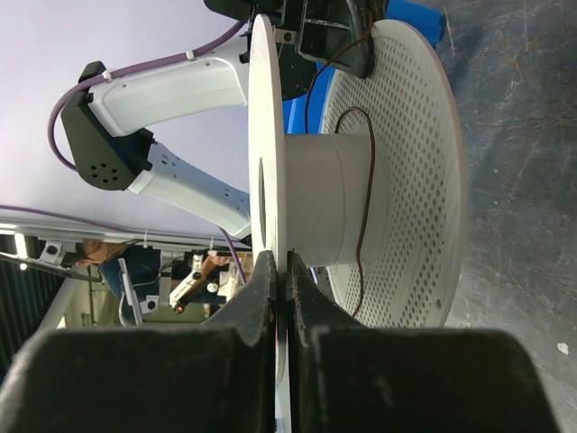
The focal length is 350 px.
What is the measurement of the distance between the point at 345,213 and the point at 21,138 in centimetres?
84.5

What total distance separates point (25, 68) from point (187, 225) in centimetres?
47.9

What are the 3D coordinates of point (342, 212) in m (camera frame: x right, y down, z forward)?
(0.030, -0.002, 0.190)

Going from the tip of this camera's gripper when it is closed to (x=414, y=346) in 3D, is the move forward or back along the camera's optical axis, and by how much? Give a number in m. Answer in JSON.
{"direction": "back", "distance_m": 0.117}

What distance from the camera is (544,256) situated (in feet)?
0.781

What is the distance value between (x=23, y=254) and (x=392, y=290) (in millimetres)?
1018

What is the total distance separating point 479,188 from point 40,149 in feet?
2.838

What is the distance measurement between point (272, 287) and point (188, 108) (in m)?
0.331

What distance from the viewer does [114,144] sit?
41.0 centimetres

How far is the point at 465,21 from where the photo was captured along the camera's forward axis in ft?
1.106

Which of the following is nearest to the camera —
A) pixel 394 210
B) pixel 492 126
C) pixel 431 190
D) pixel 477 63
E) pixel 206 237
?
pixel 431 190

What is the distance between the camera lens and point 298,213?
7.25 inches

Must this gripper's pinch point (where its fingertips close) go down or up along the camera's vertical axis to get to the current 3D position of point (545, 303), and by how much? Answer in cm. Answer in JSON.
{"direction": "down", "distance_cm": 4.0}

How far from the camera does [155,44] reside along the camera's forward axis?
0.710m

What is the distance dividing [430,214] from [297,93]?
26.1 centimetres

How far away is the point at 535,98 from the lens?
0.256m

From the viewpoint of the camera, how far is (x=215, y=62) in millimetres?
358

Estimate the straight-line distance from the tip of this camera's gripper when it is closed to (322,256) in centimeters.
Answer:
5.9

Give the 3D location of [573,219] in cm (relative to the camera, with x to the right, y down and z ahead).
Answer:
(18.3, 0.2, 22.2)

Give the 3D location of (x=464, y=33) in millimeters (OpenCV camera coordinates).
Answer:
(172, -177, 336)

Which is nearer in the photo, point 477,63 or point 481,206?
point 481,206

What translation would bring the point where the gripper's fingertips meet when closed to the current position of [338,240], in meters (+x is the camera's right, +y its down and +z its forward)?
(0.031, -0.005, 0.050)

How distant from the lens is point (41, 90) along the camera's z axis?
0.712 m

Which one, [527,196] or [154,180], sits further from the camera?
[154,180]

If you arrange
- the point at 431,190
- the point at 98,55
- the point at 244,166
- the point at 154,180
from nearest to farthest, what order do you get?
the point at 431,190 < the point at 154,180 < the point at 98,55 < the point at 244,166

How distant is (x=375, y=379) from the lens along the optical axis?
34 mm

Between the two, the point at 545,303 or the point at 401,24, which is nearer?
the point at 401,24
